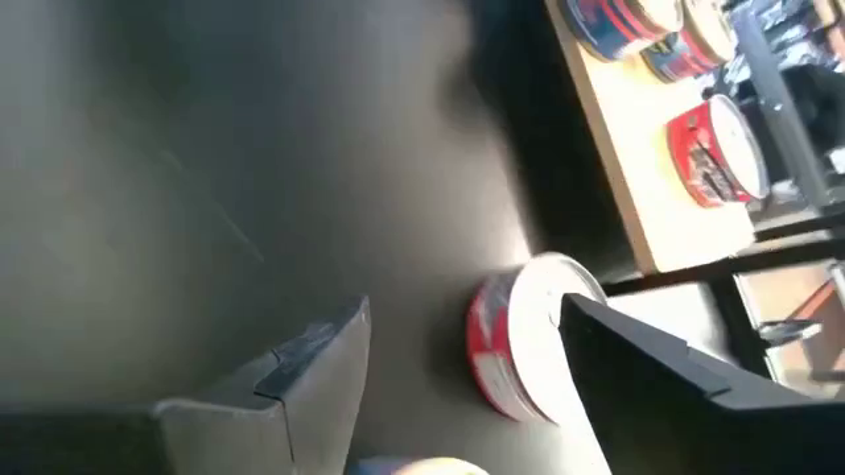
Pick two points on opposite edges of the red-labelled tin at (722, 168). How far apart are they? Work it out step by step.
Actual span ≈ 7.6 cm
Opposite edges: (693, 109), (739, 201)
Span in pixels = √((739 - 693)² + (201 - 109)²) = 103 px
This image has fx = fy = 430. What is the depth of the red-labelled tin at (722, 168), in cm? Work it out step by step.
Distance = focal length · actual span / span in pixels = 430 · 7.6 / 103 = 31.7 cm
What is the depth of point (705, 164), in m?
0.31
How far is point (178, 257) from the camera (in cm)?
15.3
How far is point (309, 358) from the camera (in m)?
0.07
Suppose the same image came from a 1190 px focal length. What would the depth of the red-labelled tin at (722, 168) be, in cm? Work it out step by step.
Distance = focal length · actual span / span in pixels = 1190 · 7.6 / 103 = 87.8 cm
